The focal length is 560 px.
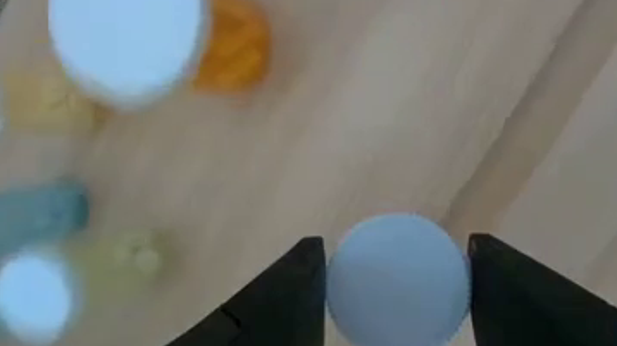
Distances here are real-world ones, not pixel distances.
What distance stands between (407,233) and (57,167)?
18.5 centimetres

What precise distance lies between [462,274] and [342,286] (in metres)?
0.022

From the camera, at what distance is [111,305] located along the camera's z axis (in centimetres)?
23.7

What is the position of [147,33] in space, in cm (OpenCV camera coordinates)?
(-4.2, -3.6, 14.7)

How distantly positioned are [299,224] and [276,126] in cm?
3.8

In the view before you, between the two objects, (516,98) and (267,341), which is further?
(516,98)

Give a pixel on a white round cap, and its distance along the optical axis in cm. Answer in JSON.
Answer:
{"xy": [393, 283], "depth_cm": 9.9}

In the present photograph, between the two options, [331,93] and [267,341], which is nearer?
[267,341]

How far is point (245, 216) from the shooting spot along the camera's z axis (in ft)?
0.715

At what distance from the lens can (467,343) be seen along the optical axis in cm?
24.6

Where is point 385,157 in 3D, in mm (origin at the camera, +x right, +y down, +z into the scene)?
(28, -6, 202)

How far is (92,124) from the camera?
9.08 inches

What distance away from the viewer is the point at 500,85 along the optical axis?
7.47 inches

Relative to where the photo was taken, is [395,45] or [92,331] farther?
[92,331]

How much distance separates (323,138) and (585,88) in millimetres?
112

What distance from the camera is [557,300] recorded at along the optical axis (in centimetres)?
7.5

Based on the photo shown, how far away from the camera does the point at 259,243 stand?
21.7 centimetres

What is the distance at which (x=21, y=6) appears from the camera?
234 mm
